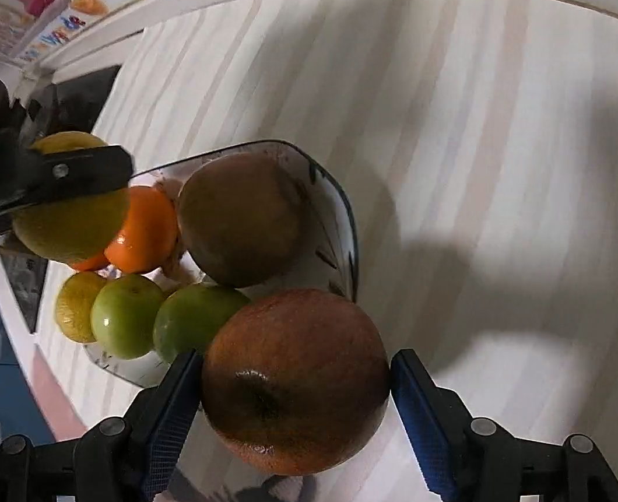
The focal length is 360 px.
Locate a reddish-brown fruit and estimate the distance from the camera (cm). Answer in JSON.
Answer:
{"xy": [295, 381], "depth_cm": 8.7}

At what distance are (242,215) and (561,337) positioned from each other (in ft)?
0.504

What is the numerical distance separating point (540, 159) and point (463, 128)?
0.044 meters

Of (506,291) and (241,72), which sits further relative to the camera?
(241,72)

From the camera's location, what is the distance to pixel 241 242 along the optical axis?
152mm

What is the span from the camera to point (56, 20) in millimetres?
401

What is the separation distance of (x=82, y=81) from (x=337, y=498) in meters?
0.643

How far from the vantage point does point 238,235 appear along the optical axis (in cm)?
15.1

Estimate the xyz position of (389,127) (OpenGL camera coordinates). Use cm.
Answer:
(4.5, 6.9, -19.1)

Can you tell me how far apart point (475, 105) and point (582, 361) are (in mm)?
139

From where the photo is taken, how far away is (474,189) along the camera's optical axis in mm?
163

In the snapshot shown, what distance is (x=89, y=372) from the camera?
0.995 feet

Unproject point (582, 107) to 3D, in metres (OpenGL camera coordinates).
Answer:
(0.143, 0.076, -0.137)

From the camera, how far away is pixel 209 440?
0.214 meters

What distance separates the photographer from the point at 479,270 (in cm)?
15.6

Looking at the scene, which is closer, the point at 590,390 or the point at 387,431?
the point at 590,390

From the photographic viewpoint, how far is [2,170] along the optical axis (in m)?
0.069

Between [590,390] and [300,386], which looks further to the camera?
[590,390]
